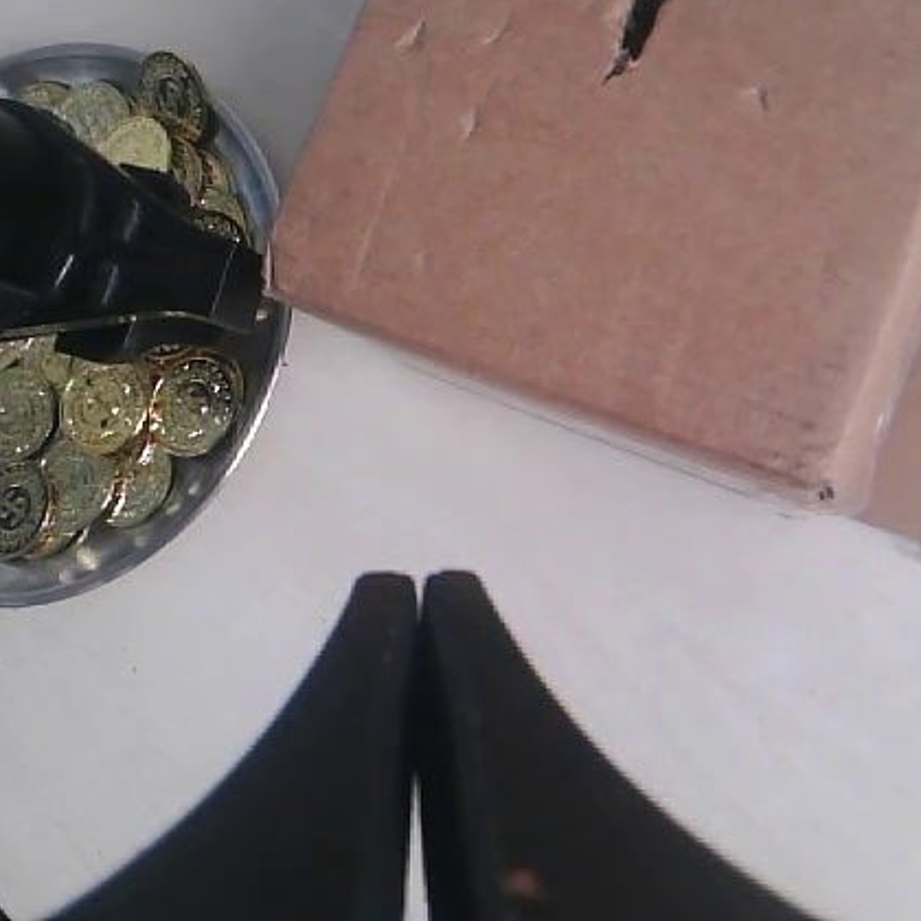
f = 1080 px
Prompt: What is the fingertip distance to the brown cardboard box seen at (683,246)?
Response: 5.1 inches

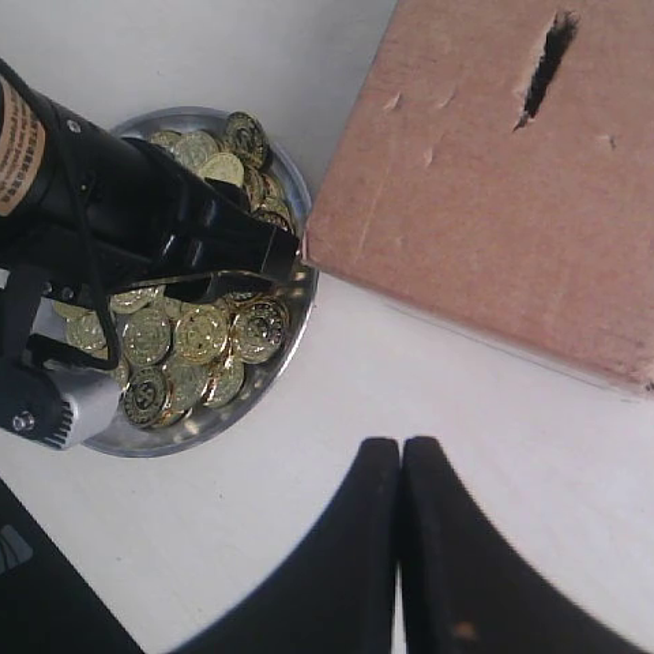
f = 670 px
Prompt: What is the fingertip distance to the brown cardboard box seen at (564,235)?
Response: 5.1 inches

